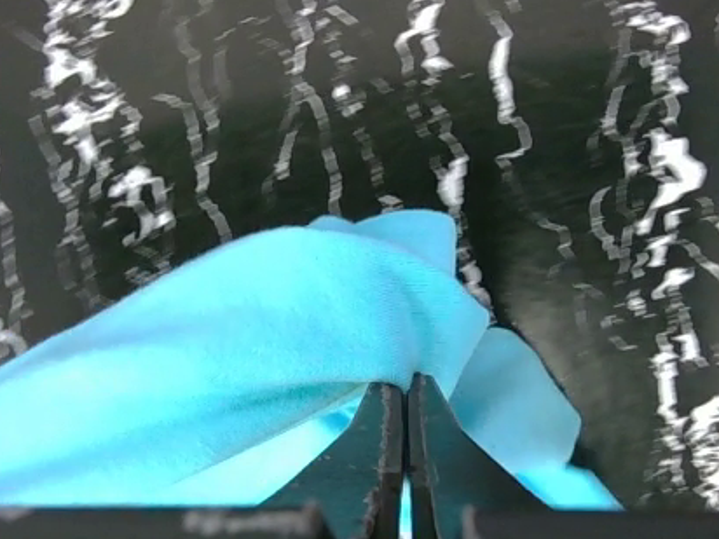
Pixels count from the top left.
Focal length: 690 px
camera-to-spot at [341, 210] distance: 40.3 centimeters
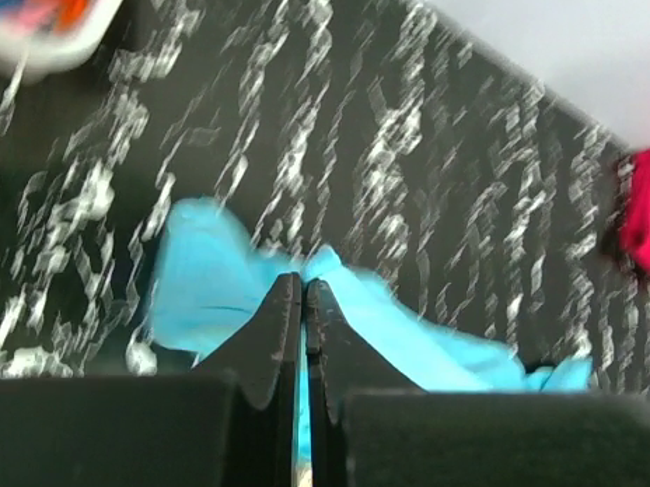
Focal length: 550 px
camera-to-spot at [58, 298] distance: 40.8 centimeters
